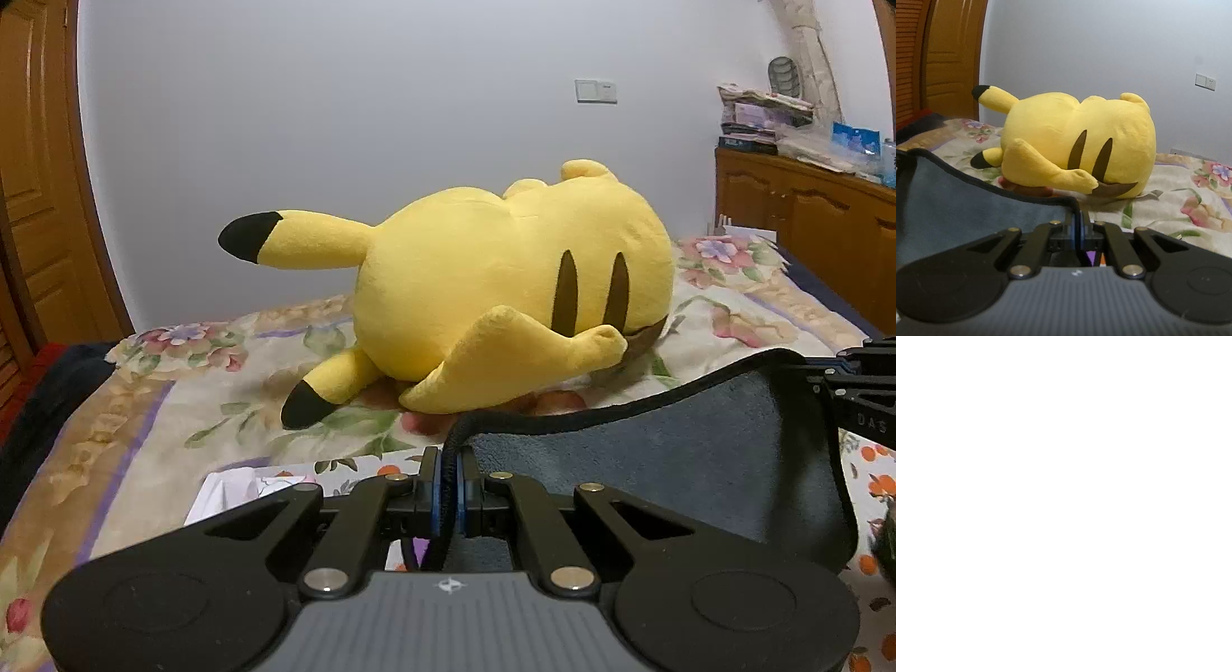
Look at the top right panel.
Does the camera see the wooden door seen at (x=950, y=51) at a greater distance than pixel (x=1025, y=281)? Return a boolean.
True

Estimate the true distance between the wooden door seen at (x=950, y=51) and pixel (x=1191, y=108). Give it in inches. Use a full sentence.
Between the wooden door seen at (x=950, y=51) and pixel (x=1191, y=108), the distance is 79.8 in.

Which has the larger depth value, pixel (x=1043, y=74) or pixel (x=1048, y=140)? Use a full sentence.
Between pixel (x=1043, y=74) and pixel (x=1048, y=140), the greater distance from the camera belongs to pixel (x=1043, y=74).

